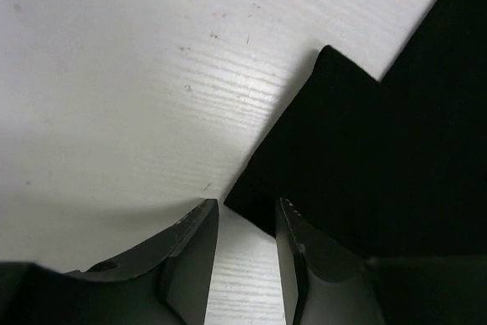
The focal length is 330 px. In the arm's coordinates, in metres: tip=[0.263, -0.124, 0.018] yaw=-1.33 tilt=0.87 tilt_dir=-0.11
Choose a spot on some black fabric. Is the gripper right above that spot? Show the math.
Black fabric: pixel (406, 165)
Going straight down, the gripper lands at: (238, 203)
Offset right in the image ~ 0.101 m
Offset up in the image ~ 0.015 m
Image right, in the arm's axes = (cos(yaw), sin(yaw)) = (cos(-1.33), sin(-1.33)) = (0.238, -0.971)
Image up, in the arm's axes = (-sin(yaw), cos(yaw)) = (0.971, 0.238)
Move = offset right * image right + offset up * image up = 0.101 * (0.238, -0.971) + 0.015 * (0.971, 0.238) = (0.039, -0.095) m
Target = tip + move = (0.263, -0.124) + (0.039, -0.095) = (0.302, -0.219) m
Length of the move = sqrt(0.039**2 + (-0.095)**2) = 0.103 m
Lined up (within 0.02 m)? 0.103 >= 0.02, so no
